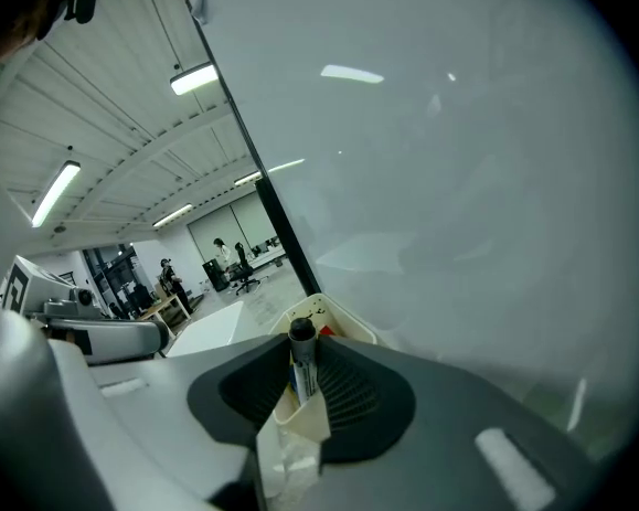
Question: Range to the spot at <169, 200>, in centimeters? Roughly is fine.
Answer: Approximately 289 centimeters.

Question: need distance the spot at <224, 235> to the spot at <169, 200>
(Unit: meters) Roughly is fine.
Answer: Roughly 1.60 meters.

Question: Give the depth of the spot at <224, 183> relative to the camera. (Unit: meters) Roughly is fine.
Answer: Looks like 3.41 meters.

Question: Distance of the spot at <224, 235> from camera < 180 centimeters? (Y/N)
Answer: N.

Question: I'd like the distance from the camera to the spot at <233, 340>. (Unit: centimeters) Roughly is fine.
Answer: Depth: 107 centimeters.

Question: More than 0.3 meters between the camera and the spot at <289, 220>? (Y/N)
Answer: N.

